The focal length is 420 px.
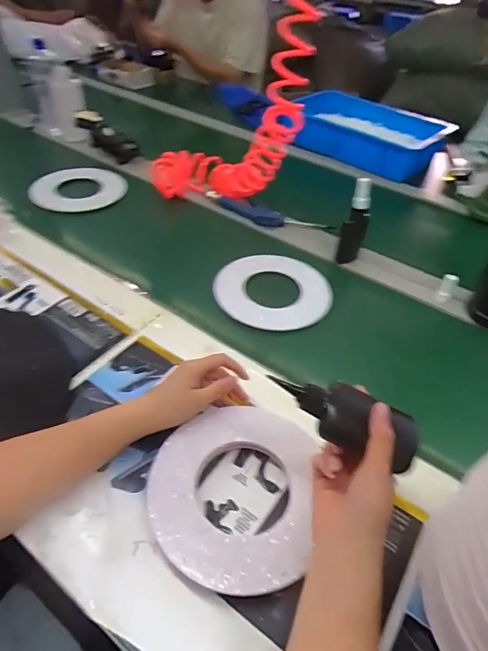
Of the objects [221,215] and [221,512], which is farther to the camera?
[221,215]

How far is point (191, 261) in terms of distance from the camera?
0.91m

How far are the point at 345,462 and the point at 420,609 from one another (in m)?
0.17

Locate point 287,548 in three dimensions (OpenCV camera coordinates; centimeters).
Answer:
(4.2, 21.2, 39.6)

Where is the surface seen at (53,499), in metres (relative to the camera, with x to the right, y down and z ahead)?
(-0.201, 0.184, 0.438)

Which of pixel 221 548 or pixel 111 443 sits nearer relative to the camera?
pixel 221 548

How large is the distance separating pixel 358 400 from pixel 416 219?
734 millimetres

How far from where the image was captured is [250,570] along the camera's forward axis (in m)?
0.39

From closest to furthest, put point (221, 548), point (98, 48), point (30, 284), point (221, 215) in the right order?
point (221, 548) → point (30, 284) → point (221, 215) → point (98, 48)

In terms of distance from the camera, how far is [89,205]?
93.2 centimetres

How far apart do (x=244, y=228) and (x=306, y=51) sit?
33.1cm

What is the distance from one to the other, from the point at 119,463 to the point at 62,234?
0.61 m

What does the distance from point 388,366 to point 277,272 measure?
0.25 metres

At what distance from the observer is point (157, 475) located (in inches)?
17.35

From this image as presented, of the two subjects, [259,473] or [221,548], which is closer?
[221,548]

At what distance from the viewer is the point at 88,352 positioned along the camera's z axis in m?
0.60

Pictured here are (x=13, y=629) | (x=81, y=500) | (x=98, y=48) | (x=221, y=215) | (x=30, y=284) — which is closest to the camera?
(x=81, y=500)

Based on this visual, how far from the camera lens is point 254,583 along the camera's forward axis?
1.255 ft

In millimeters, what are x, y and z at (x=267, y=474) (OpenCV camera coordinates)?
(27, 172, 480)

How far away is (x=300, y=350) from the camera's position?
2.148 feet

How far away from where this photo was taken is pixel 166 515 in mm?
420

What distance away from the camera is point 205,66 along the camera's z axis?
172.0cm

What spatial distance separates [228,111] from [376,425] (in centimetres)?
135.3
